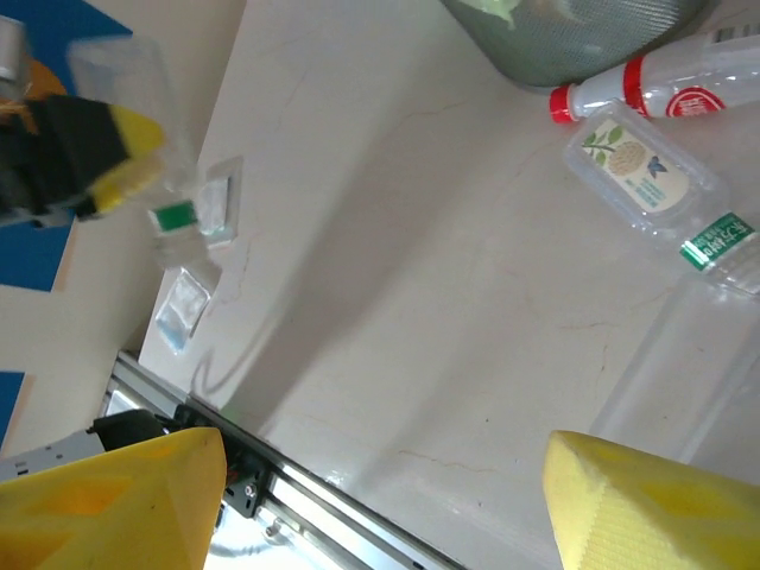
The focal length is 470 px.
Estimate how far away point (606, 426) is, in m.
0.35
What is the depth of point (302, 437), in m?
0.52
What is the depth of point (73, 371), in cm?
73.6
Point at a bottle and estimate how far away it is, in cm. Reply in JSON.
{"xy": [703, 74], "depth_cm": 31.6}
